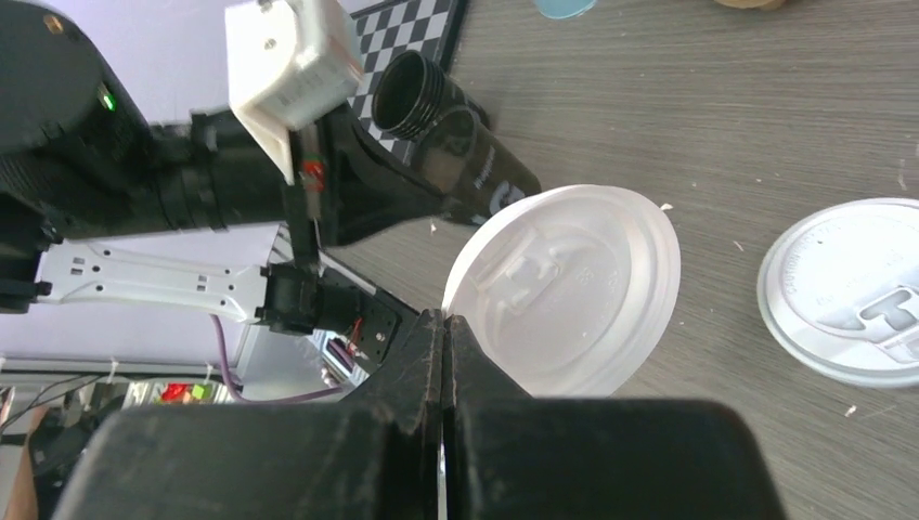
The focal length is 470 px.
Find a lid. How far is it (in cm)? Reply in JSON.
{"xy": [562, 282], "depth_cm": 16.5}
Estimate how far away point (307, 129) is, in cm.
21.2
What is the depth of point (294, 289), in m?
0.548
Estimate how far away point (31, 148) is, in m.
0.151
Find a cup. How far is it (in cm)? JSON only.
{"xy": [416, 96], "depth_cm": 49.9}
